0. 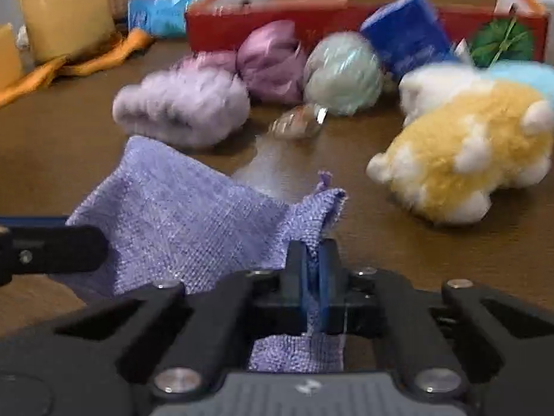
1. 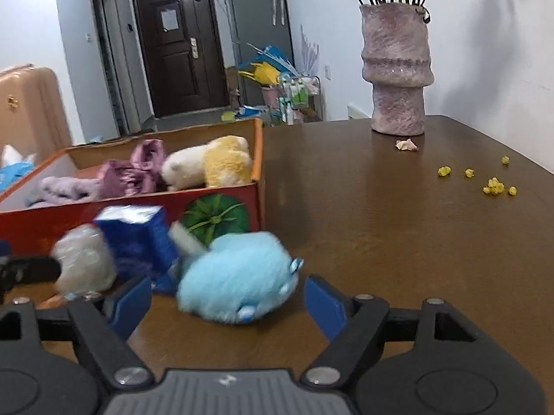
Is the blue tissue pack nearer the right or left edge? Left.
